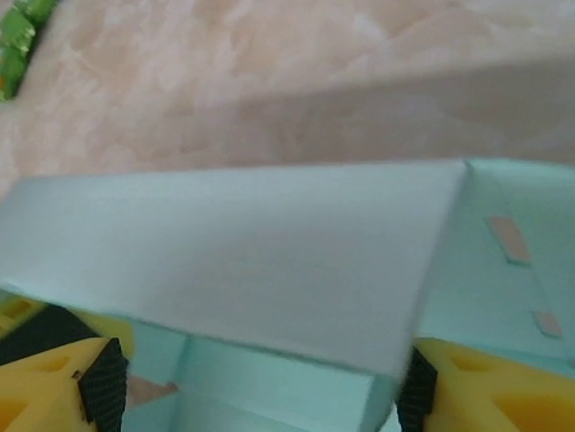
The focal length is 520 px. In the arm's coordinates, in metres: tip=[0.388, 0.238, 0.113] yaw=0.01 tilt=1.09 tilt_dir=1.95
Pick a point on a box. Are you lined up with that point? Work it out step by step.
Box: pixel (231, 255)
Spot straight below the gripper: (261, 365)
Error right in the image ≈ 0.000 m
Error up in the image ≈ 0.018 m
Image right, in the arm's axes = (cos(yaw), sin(yaw)) = (cos(0.01), sin(0.01)) = (1.000, 0.010)
Image up, in the arm's axes = (-sin(yaw), cos(yaw)) = (-0.010, 1.000)
Move = error right × image right + error up × image up = 0.000 × (1.000, 0.010) + 0.018 × (-0.010, 1.000) = (0.000, 0.018) m
Target = tip + move = (0.388, 0.238) + (0.000, 0.018) = (0.388, 0.256) m
Length of the move = √(0.000² + 0.018²) = 0.018 m
Lined up (within 0.02 m)? 0.018 < 0.02, so yes
